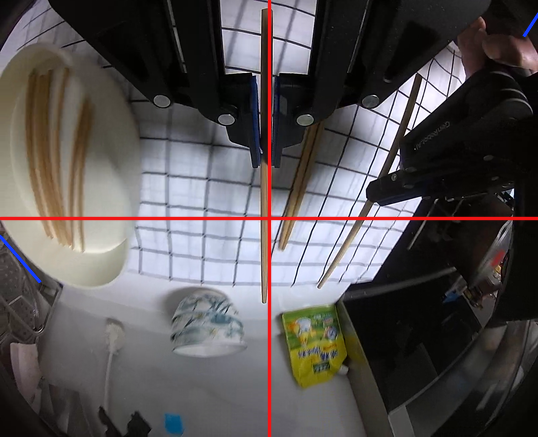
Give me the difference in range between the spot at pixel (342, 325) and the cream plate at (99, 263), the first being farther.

17.9 centimetres, approximately.

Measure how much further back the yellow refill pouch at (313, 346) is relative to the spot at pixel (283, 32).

Something like 20.9 centimetres.

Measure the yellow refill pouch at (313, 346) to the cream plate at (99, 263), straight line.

Around 40.7 centimetres, point to point.

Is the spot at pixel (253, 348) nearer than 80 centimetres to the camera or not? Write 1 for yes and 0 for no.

1

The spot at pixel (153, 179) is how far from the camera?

20.1 centimetres.

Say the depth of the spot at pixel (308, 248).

The spot at pixel (308, 248) sits about 29.2 centimetres away.

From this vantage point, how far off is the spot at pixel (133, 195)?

Approximately 14.8 centimetres.

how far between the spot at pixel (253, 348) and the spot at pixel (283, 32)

roughly 49.2 centimetres

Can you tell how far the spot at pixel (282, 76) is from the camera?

Estimated at 6.6 centimetres.

